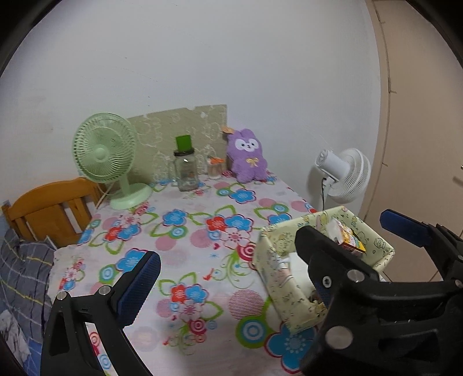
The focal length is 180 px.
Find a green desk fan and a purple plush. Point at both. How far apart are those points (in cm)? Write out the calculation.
Green desk fan: pixel (103, 143), depth ~ 36.5 cm
Purple plush: pixel (245, 148), depth ~ 62.8 cm
Difference across the image ~ 39.2 cm
Depth difference = 62.8 - 36.5 = 26.3 cm
Total distance = sqrt(difference across the image**2 + depth difference**2) = sqrt(39.2**2 + 26.3**2) = 47.2 cm
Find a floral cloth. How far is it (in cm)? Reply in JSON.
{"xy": [208, 316], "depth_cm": 23.6}
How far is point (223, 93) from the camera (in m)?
0.598
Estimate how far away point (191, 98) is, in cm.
57.5
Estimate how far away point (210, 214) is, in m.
0.481
